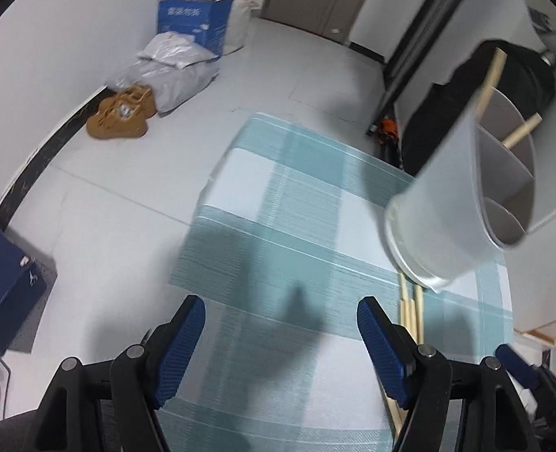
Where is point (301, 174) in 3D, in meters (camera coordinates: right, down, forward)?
(0.023, -0.052, 0.249)

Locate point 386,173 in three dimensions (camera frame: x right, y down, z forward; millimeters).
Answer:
(136, -68, 291)

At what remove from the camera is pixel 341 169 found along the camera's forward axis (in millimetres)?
269

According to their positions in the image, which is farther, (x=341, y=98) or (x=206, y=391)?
(x=341, y=98)

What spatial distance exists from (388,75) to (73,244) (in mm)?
2143

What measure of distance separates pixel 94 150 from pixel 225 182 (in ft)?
2.563

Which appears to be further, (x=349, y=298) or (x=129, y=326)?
(x=129, y=326)

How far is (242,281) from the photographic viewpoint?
18.0 cm

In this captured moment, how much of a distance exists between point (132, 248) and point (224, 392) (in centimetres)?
55.4

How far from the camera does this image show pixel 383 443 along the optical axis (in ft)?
0.441

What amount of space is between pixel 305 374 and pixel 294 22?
2572 mm

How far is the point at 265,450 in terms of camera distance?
4.72 inches

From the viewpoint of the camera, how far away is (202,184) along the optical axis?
71.8 cm

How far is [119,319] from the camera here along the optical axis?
1.578 ft

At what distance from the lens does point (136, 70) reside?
2.516 feet

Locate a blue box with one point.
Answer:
(195, 21)

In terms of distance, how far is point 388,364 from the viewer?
0.072m

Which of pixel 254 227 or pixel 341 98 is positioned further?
pixel 341 98
